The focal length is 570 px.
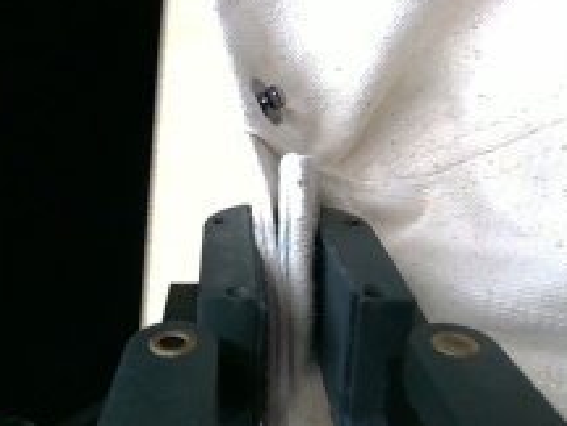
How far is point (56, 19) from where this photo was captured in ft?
3.046

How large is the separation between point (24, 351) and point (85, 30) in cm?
55.8

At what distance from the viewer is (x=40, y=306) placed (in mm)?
945

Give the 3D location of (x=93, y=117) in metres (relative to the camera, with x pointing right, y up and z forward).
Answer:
(-0.334, 0.168, 0.975)

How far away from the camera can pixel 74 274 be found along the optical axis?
0.975 meters

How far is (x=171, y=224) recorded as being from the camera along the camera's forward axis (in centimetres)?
59.2

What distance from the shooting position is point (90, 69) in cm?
96.3

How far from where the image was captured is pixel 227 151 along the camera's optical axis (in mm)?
531

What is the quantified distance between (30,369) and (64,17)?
0.602 metres

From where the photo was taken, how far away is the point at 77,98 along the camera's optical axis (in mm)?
958

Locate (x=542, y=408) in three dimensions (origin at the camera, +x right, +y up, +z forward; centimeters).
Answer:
(2.8, -2.1, 6.4)

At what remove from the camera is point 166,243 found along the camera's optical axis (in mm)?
597

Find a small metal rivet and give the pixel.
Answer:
(274, 101)

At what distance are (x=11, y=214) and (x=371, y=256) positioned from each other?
3.106 ft
